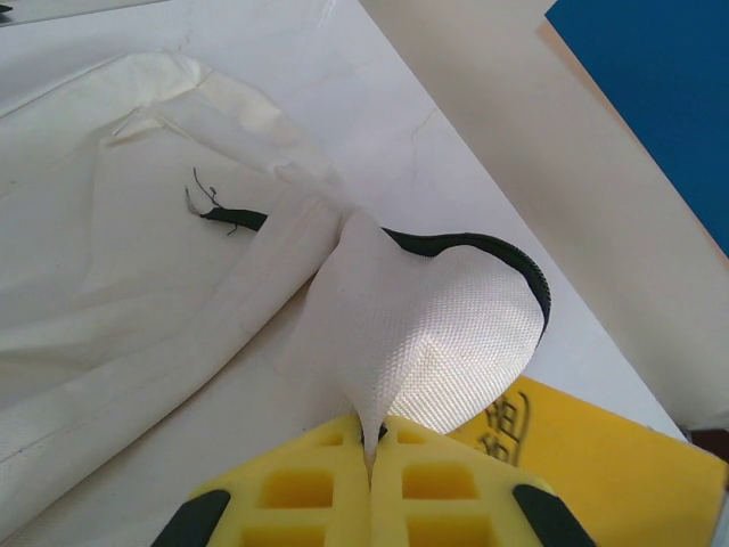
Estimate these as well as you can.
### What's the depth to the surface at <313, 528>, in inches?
It's 2 inches away.

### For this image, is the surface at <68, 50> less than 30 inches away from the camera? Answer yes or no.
Yes

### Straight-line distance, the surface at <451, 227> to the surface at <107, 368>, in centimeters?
Best guess: 33 centimeters.

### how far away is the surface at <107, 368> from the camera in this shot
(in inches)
10 inches.

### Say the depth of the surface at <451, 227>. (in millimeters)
Approximately 463 millimeters.

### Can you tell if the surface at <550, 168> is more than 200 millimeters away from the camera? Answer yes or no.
Yes

